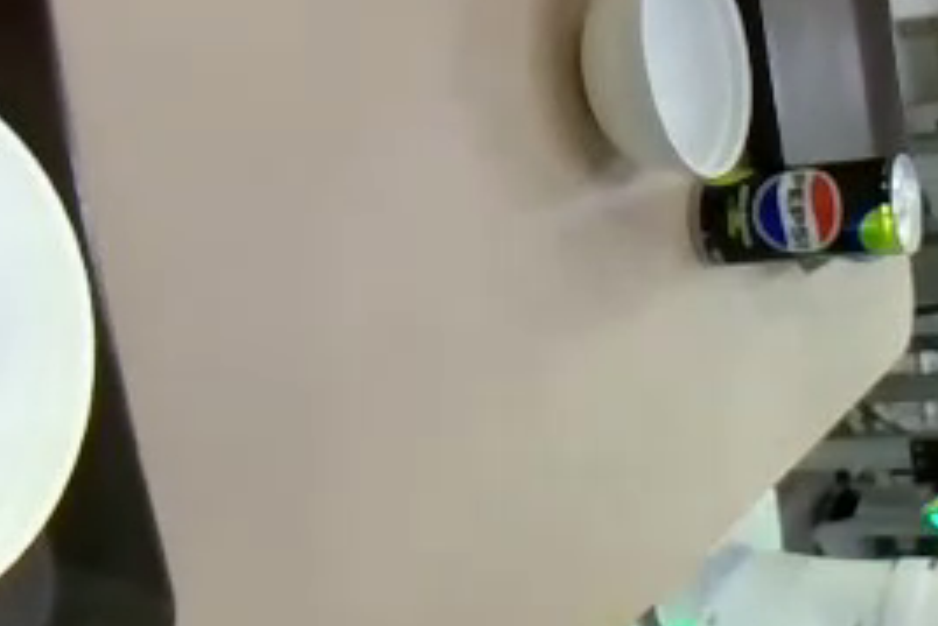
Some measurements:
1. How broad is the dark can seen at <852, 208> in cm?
4.8 centimeters
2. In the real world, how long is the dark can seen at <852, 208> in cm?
12.3 centimeters
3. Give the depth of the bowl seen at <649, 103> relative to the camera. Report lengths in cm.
53.3 centimeters
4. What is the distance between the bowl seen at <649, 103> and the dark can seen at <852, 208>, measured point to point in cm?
16.5 centimeters
